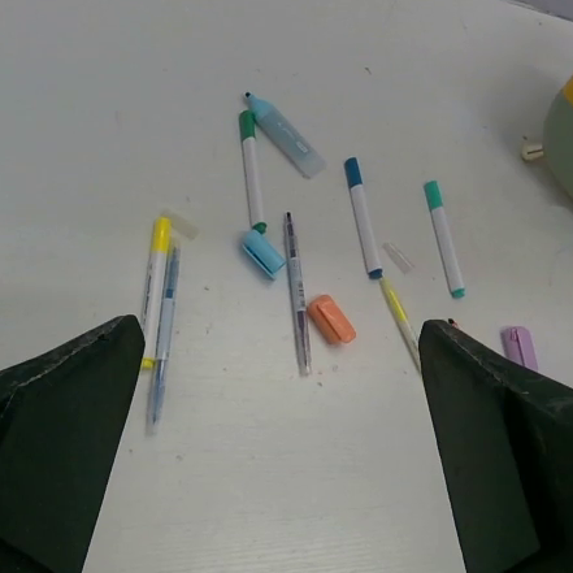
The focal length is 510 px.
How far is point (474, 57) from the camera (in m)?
0.618
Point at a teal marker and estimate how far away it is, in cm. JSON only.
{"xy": [282, 133], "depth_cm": 47.9}
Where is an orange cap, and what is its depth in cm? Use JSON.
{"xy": [334, 325], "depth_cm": 42.7}
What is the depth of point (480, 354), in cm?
11.0
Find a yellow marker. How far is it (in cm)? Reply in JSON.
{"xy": [155, 280], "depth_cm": 40.1}
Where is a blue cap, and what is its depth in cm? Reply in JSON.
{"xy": [261, 252], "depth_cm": 42.6}
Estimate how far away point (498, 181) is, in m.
0.561
